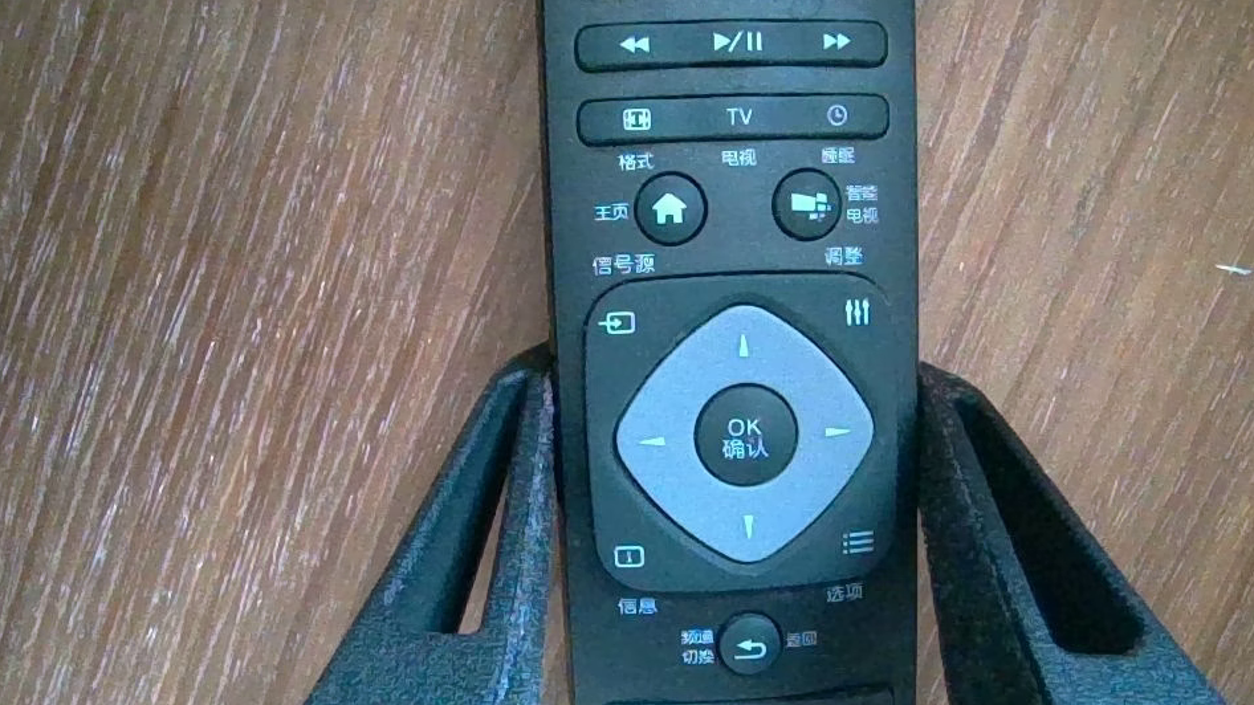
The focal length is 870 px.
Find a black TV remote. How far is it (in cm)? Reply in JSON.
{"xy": [727, 60], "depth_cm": 10.0}
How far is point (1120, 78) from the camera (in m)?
0.140
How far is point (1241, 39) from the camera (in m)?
0.139
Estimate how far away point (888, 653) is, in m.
0.105
